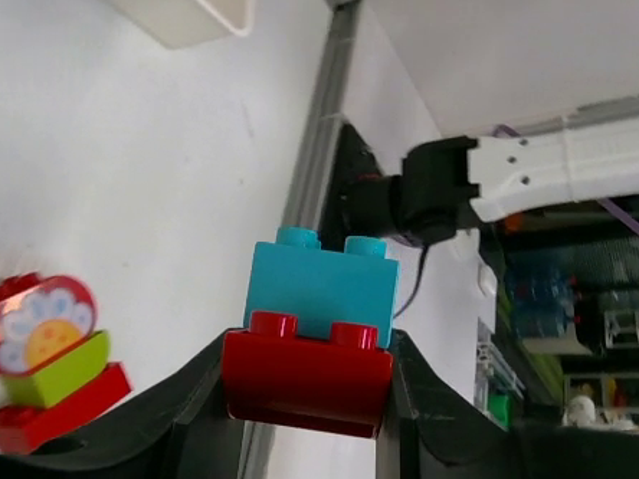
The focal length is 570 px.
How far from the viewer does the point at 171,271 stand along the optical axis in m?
0.39

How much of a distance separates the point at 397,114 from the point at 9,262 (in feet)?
1.85

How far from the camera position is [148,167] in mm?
386

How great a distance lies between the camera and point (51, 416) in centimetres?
26.7

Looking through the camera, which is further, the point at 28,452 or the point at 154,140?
the point at 154,140

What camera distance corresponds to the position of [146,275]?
1.213ft

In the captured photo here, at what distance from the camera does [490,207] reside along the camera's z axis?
1.619 feet

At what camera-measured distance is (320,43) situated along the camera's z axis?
62.1 cm

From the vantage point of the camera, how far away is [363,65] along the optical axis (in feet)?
2.24

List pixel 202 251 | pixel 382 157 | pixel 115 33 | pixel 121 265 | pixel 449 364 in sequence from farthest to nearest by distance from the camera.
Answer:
pixel 449 364, pixel 382 157, pixel 202 251, pixel 115 33, pixel 121 265

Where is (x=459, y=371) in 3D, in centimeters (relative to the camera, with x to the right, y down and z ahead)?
(21.7, 20.4, 85.9)

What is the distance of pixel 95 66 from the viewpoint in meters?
0.36

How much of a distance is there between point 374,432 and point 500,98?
0.79 meters

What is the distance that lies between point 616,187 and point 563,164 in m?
0.04

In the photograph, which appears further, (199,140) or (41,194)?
(199,140)

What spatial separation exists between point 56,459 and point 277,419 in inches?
2.20

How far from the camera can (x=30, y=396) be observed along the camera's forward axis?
269 millimetres

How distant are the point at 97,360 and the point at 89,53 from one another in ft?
0.63

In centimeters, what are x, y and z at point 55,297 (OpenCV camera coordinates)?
(-13.1, 2.9, 27.9)

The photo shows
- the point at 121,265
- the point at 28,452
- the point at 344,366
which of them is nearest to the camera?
the point at 344,366

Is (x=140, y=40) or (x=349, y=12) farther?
(x=349, y=12)

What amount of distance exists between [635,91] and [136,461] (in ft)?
2.81

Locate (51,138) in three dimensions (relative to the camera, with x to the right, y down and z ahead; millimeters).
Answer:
(-153, -57, 326)
